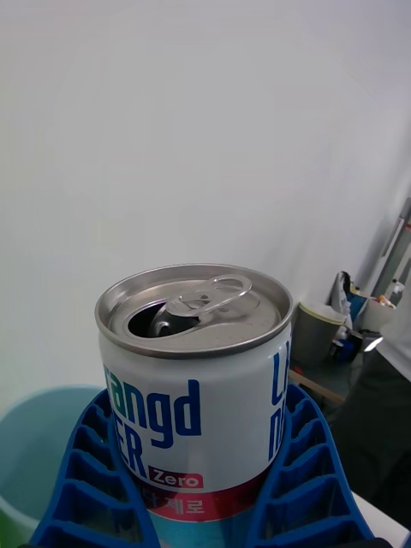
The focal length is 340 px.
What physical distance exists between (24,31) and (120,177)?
172 mm

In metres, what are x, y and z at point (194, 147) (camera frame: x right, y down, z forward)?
(-0.015, -0.197, 0.517)

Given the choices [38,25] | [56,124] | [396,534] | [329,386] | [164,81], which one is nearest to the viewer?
[38,25]

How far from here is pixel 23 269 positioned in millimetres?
369

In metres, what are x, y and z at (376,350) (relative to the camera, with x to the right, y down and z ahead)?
(0.495, 0.215, 0.963)

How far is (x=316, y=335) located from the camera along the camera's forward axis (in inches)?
57.19

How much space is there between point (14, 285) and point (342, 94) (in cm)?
95.4

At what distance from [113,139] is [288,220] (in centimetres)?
66.8

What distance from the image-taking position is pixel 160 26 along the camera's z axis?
384 mm

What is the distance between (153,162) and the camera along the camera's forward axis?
1.510 ft

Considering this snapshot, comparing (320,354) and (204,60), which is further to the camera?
(320,354)

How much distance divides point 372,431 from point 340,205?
831 millimetres

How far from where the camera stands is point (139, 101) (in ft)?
1.321

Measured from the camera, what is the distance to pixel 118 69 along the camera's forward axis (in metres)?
0.364

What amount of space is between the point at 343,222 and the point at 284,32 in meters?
1.042

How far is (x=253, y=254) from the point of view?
2.814 feet

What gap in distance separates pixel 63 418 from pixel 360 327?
233.7cm

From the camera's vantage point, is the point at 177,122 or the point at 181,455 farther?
the point at 177,122

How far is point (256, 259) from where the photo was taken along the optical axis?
89.1cm

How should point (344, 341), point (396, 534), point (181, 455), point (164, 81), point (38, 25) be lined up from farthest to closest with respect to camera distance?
point (344, 341)
point (396, 534)
point (164, 81)
point (38, 25)
point (181, 455)

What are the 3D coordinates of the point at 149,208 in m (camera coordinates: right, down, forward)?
(-0.080, -0.098, 0.491)

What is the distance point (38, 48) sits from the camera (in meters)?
0.295

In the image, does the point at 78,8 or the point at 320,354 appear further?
the point at 320,354
